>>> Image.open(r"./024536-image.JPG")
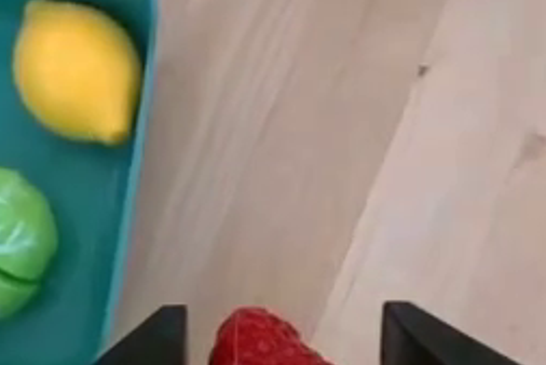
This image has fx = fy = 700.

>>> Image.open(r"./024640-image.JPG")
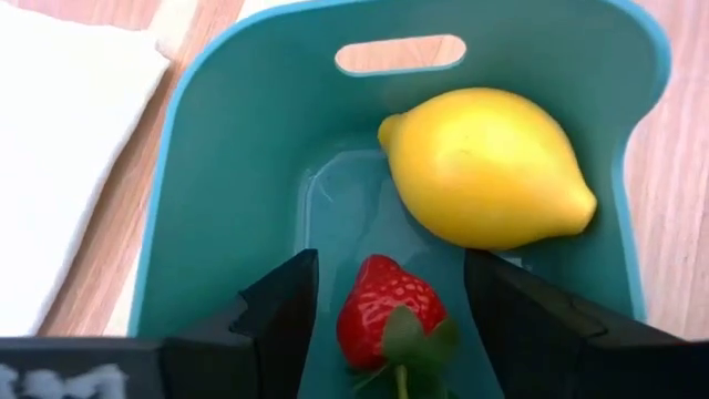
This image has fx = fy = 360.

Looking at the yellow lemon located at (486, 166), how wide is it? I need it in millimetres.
44 millimeters
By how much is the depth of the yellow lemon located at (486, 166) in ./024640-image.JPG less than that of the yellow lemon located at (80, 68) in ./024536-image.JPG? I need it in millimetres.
144 millimeters
